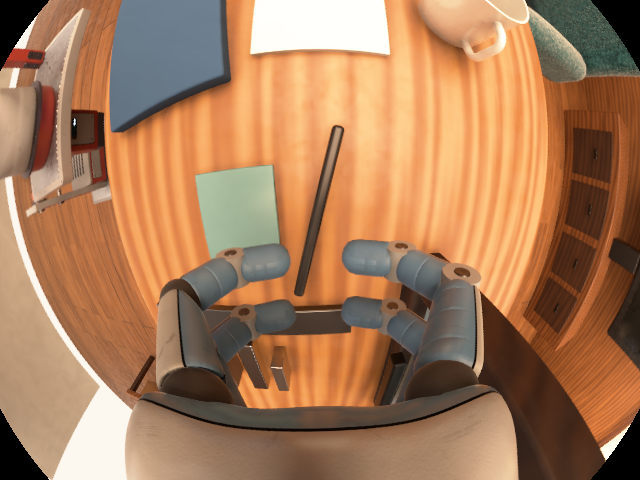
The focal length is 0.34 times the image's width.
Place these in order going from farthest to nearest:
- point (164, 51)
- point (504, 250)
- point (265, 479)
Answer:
point (504, 250), point (164, 51), point (265, 479)

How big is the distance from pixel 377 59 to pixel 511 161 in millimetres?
246

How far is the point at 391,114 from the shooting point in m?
0.212

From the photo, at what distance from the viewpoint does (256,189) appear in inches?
9.25

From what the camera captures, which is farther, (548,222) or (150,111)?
(548,222)

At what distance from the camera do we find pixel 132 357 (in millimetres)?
1512

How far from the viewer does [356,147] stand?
0.227 meters

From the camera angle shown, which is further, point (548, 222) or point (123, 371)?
point (123, 371)

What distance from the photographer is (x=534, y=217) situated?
10.23 inches

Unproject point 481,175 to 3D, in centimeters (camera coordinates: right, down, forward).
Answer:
(22.5, -9.0, 23.7)

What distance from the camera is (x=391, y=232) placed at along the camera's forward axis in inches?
10.47

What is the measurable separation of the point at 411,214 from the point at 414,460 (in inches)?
10.59

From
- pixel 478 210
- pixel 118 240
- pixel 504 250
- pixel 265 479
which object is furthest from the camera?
pixel 118 240

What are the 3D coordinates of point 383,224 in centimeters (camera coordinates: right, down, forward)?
(7.9, -1.9, 26.2)

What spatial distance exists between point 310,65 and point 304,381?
0.524m

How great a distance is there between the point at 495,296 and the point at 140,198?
633 mm

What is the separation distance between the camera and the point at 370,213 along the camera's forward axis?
25.6cm

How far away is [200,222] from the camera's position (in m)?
0.255

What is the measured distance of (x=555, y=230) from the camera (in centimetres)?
103.3

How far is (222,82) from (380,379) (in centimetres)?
56.2

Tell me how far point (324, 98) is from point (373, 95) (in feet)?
0.184

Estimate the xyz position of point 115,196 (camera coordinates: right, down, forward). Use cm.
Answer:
(-32.5, -6.9, 23.3)
